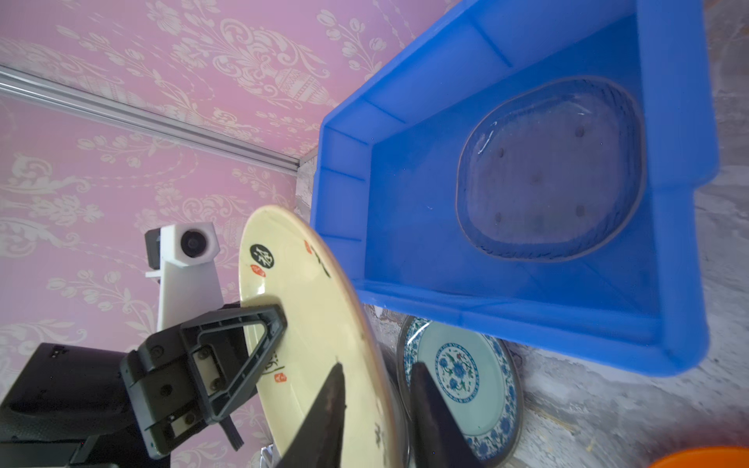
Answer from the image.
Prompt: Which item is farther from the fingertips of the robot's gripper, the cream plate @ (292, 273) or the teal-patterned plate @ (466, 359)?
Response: teal-patterned plate

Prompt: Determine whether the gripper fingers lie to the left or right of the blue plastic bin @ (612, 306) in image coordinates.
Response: left

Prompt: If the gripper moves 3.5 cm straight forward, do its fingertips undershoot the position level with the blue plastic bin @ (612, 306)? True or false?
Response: True

